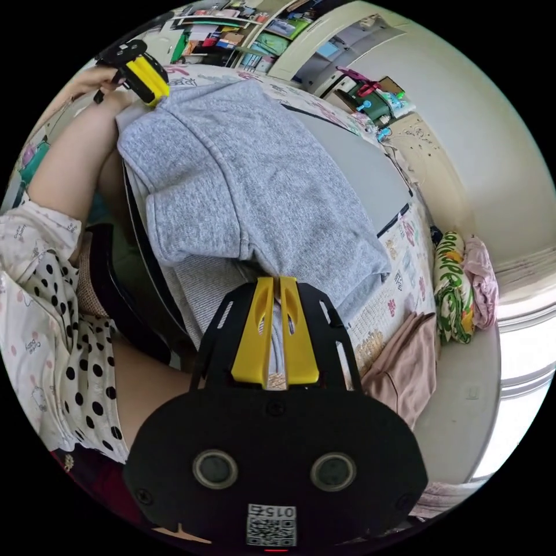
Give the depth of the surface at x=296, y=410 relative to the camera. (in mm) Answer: 44
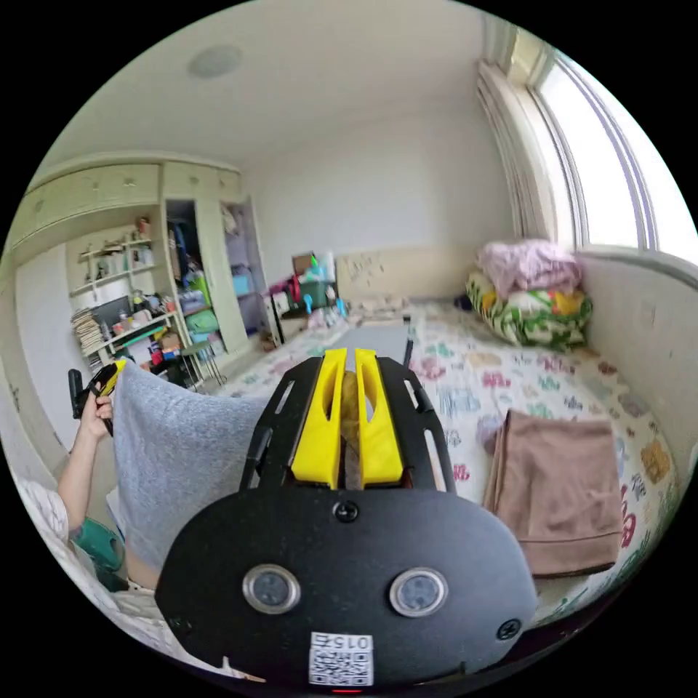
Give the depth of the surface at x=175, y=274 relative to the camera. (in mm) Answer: 2014
